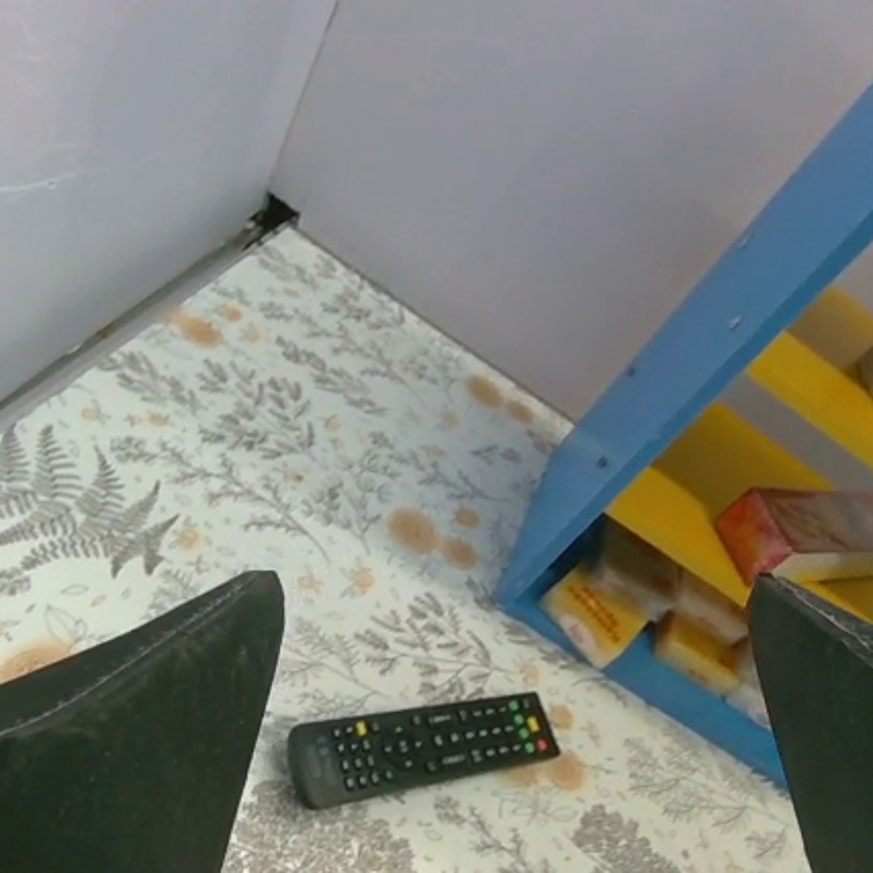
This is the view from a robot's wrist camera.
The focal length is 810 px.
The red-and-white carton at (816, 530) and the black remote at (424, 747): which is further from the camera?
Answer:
The more distant is the red-and-white carton.
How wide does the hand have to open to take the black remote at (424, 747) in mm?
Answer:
45 mm or so.
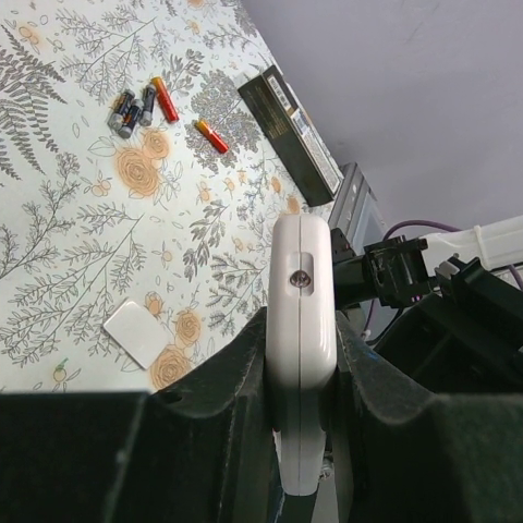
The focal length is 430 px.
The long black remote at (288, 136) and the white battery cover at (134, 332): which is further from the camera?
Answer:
The more distant is the long black remote.
